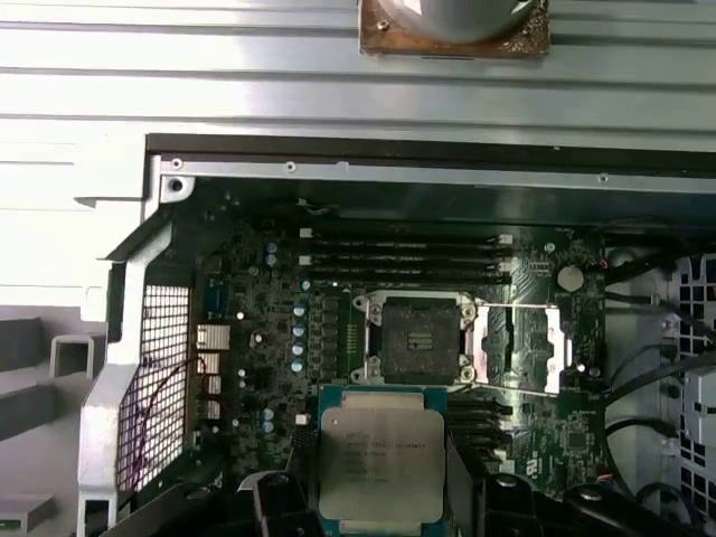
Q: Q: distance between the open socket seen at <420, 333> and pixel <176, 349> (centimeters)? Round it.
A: 17
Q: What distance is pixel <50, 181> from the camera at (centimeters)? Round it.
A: 37
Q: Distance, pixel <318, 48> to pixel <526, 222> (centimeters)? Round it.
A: 22
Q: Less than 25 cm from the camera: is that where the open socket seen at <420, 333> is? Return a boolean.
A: false
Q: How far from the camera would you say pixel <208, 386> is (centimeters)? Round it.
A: 32
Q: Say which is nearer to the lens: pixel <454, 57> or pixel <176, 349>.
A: pixel <176, 349>
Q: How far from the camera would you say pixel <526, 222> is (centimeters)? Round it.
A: 33
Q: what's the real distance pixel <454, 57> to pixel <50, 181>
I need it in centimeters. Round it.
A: 35
